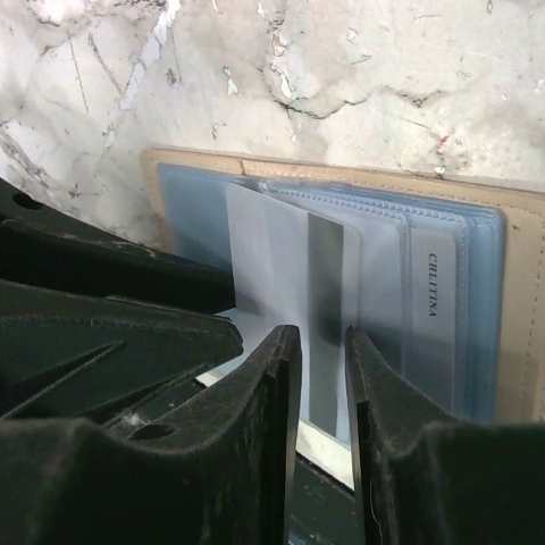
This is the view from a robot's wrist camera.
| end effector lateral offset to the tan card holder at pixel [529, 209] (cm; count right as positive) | +4.8 |
